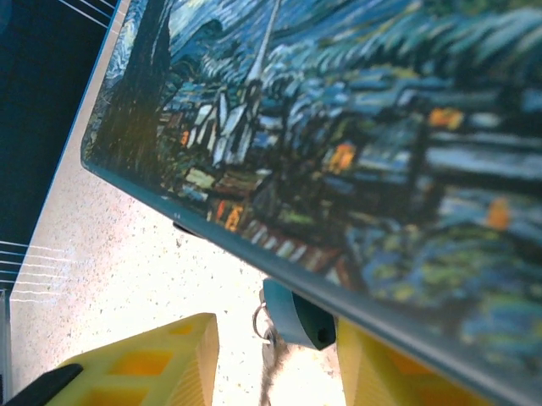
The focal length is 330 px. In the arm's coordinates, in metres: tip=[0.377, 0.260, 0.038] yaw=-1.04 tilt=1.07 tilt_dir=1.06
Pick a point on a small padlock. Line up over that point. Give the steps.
Small padlock: at (296, 317)
Where the gripper would land: (293, 330)
Error right in the picture ~ 0.002 m
Error up in the picture ~ 0.003 m
Picture right, in the arm's axes = (cos(yaw), sin(yaw)) = (cos(-1.04), sin(-1.04)) = (0.506, -0.862)
Picture up, in the arm's axes = (-sin(yaw), cos(yaw)) = (0.862, 0.506)
Move = error right * picture right + error up * picture up = 0.002 * (0.506, -0.862) + 0.003 * (0.862, 0.506) = (0.004, 0.000) m
Goal = tip + move = (0.377, 0.260) + (0.004, 0.000) = (0.381, 0.260) m
Length of the move = sqrt(0.004**2 + 0.000**2) = 0.004 m
Lined up before the move (within 0.02 m)? 0.004 < 0.02, so yes
